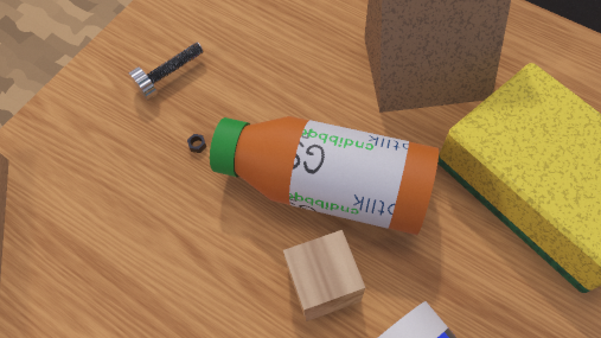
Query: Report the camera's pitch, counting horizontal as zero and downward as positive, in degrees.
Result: 63
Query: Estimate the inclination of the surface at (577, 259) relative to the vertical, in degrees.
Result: 0
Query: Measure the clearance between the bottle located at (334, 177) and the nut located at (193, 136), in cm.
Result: 1.6
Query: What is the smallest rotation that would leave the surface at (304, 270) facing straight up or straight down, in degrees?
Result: 0
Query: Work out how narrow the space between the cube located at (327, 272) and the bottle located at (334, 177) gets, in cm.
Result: 1.1
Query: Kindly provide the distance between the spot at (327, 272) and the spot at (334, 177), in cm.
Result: 4.5
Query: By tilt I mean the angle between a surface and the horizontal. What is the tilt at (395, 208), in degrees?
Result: 56
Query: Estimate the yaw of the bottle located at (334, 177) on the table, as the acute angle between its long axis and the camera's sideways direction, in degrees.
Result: 15
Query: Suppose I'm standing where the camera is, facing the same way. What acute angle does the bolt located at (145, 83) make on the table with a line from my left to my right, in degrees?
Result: 39
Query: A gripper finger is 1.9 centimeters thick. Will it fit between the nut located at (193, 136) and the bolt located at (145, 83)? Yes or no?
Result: yes
